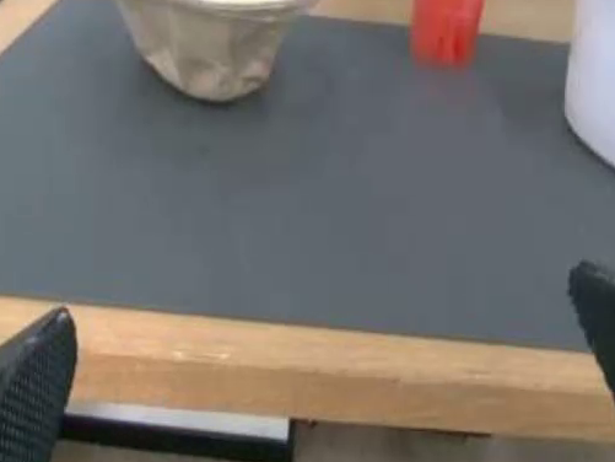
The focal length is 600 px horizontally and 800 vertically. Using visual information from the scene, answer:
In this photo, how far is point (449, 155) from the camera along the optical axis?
0.406 meters

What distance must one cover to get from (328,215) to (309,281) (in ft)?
0.168

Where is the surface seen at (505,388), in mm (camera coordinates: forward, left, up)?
(249, -79, -48)

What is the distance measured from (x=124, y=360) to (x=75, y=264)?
0.186ft

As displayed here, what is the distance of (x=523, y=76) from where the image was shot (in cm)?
53.6

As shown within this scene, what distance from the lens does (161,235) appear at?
30.2 cm

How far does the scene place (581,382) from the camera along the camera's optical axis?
255 millimetres

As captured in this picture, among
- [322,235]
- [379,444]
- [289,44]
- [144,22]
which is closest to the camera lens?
[322,235]

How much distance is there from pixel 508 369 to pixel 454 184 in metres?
0.134

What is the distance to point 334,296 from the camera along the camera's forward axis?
27.9 cm

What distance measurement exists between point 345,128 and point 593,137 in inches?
6.55

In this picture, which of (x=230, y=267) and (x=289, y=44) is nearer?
(x=230, y=267)

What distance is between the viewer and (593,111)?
0.418 meters

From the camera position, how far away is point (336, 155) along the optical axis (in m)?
0.386

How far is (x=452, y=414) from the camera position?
0.252 metres

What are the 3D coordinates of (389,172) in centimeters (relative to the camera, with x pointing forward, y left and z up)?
(37.6, -5.0, 2.6)

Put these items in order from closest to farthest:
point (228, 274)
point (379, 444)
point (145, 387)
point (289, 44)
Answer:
1. point (145, 387)
2. point (228, 274)
3. point (289, 44)
4. point (379, 444)

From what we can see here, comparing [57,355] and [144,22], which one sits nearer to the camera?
[57,355]

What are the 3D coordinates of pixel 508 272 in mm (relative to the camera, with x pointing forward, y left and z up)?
(310, -100, -16)

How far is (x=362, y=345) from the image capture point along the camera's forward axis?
0.844 ft

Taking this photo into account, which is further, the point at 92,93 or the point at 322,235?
the point at 92,93

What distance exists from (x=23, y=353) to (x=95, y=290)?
0.572ft

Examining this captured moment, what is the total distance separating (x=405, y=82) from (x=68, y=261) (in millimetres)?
308
